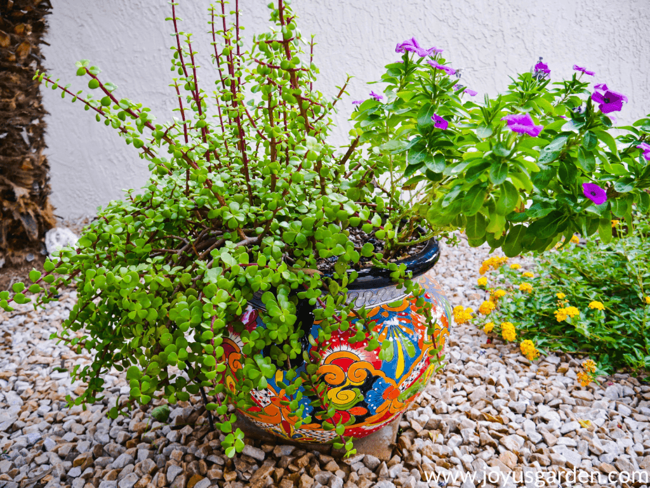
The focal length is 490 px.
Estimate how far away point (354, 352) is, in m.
0.851
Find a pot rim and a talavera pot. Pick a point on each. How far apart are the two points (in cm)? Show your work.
Pot rim: at (382, 273), depth ≈ 81.8 cm
Talavera pot: at (359, 360), depth ≈ 85.4 cm
Offset across the image ≈ 15.9 cm
Depth offset = 85.4 - 81.8 = 3.6 cm
Distance = √(offset across the image² + depth offset²) = √(15.9² + 3.6²) = 16.3 cm
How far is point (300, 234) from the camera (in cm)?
75.6
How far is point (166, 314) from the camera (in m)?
0.736
